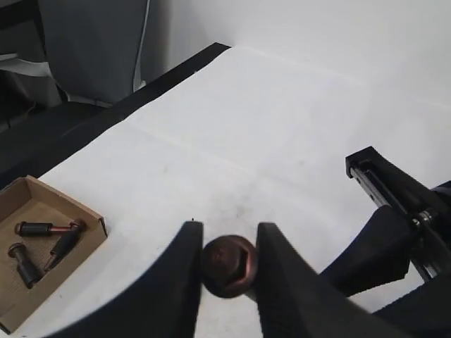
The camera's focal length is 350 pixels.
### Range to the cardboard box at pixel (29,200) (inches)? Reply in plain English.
The estimated depth of the cardboard box at pixel (29,200) from the camera is 20.5 in.

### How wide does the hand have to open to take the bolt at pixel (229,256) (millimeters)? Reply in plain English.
Measured across, the bolt at pixel (229,256) comes to 17 mm.

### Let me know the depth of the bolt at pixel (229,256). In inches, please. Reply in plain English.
From the viewpoint of this photo, the bolt at pixel (229,256) is 4.1 in away.

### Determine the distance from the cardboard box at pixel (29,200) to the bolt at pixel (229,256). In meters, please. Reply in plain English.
From the cardboard box at pixel (29,200) to the bolt at pixel (229,256) it is 0.513 m.

